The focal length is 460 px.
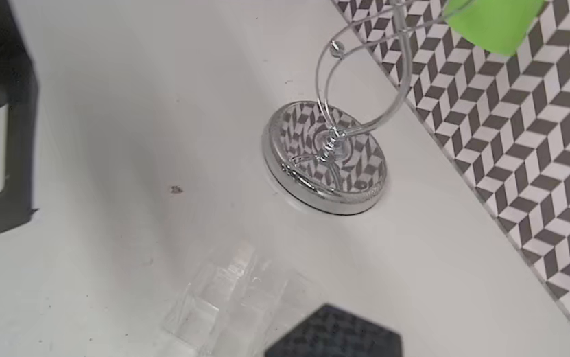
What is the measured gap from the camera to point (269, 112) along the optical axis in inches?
22.53

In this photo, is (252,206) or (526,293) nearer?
(252,206)

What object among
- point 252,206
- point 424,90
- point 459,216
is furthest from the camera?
point 424,90

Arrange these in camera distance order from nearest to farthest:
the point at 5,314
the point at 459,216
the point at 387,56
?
the point at 5,314, the point at 459,216, the point at 387,56

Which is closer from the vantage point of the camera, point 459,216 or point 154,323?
point 154,323

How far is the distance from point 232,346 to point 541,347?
0.35 meters

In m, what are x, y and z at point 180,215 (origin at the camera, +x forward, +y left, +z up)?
(0.426, 0.092, -0.034)

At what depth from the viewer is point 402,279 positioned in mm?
473

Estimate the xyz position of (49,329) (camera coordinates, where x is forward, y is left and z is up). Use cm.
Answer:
(32.3, 16.1, -9.9)

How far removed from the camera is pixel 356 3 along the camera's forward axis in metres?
0.77

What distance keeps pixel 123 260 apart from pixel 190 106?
204 millimetres

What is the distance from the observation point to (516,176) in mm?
560

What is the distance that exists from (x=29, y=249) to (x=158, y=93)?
0.22 m

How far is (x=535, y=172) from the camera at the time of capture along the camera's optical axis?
21.22 inches

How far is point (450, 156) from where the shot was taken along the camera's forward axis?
0.64m

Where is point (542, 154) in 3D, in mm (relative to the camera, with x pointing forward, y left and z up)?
(532, -311, 26)

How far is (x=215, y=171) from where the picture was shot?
0.48 metres

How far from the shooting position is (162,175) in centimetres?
44.9

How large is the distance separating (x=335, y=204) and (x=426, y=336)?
15.7 cm

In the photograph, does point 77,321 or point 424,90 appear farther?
point 424,90

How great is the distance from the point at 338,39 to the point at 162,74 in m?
0.33

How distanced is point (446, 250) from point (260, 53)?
1.149 ft

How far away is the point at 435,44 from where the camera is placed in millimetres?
641
